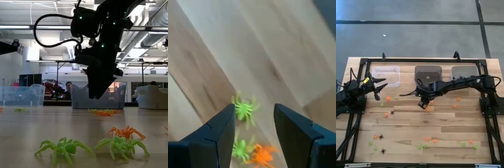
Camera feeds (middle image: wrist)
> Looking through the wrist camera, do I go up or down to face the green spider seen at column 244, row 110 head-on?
down
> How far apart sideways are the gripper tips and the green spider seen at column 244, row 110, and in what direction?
left by 0.9 centimeters
